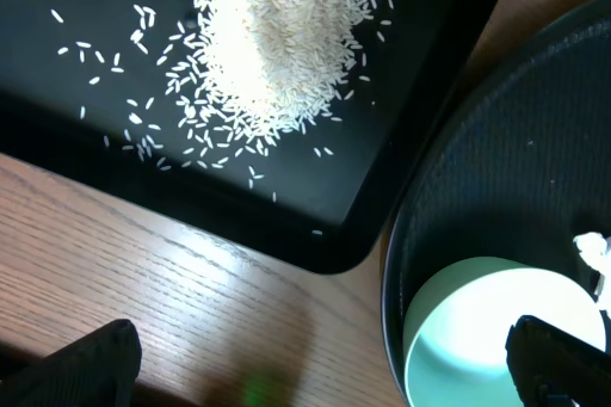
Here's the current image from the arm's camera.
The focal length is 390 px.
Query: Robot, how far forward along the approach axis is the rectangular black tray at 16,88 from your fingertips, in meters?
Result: 0.145
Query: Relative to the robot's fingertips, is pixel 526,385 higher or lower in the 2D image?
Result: lower
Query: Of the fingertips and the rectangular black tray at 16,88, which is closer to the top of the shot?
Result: the rectangular black tray at 16,88
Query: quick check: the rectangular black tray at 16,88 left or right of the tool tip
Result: left
